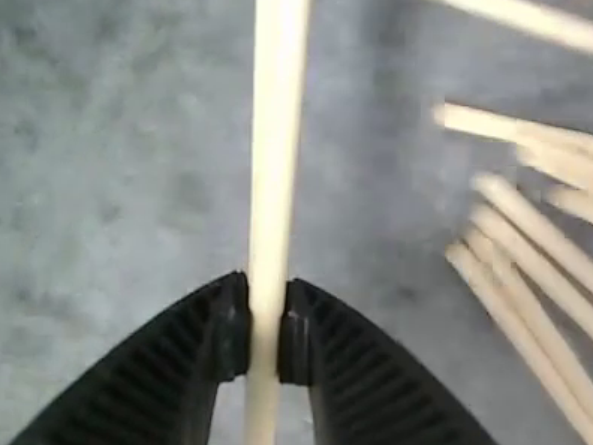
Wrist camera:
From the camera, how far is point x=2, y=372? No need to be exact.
Looks like 188 mm.
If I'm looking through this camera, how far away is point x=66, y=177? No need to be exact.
I'd say 163 mm.
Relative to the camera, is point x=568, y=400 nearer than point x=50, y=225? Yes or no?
no
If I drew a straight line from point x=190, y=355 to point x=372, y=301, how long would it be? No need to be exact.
I get 83 mm.
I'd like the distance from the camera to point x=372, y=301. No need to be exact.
That's 182 mm.
